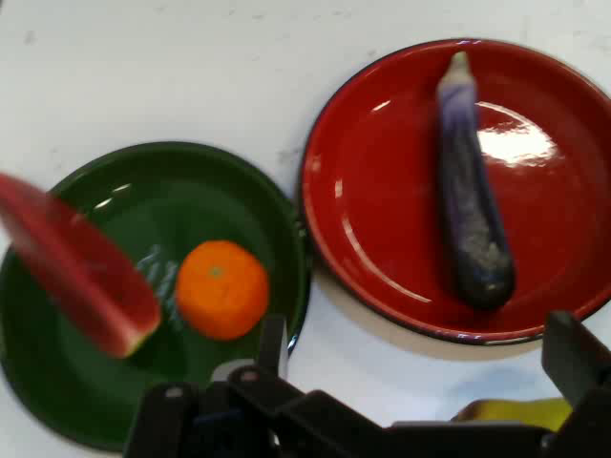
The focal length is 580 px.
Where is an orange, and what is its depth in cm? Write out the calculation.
Location: (221, 289)
Edges: (194, 326), (249, 252)
Size in the image = √((249 − 194)² + (326 − 252)²) = 92 px
Real size ≈ 6.2 cm
Distance = focal length × real size / size in the image = 580 × 6.2 / 92 = 39.1 cm
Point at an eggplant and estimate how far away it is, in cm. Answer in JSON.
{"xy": [472, 205], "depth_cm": 39.6}
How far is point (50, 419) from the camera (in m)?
0.377
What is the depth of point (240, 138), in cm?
47.9
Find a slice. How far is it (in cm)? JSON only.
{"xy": [82, 267], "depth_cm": 36.8}
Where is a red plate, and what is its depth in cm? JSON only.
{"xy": [382, 191], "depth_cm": 44.6}
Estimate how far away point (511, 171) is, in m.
0.444
